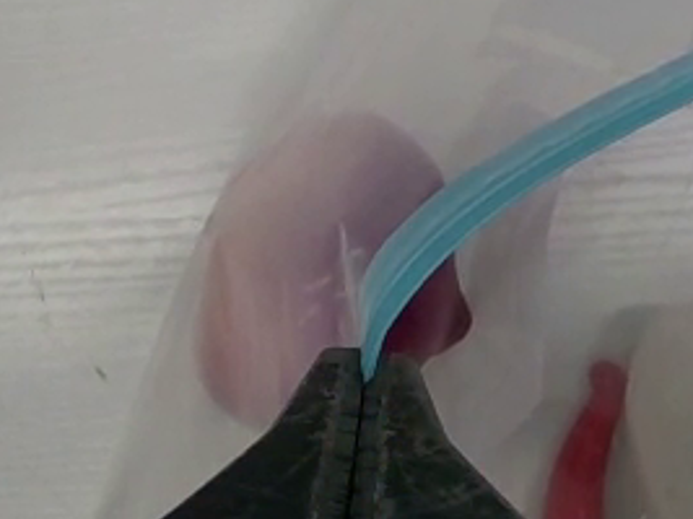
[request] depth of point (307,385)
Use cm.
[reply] 12.8 cm
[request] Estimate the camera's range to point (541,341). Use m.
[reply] 0.303 m
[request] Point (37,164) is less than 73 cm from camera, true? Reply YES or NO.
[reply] YES
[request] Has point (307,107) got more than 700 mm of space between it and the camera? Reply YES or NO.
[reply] NO
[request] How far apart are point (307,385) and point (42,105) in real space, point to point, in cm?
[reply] 20.7 cm
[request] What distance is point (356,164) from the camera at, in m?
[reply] 0.296 m
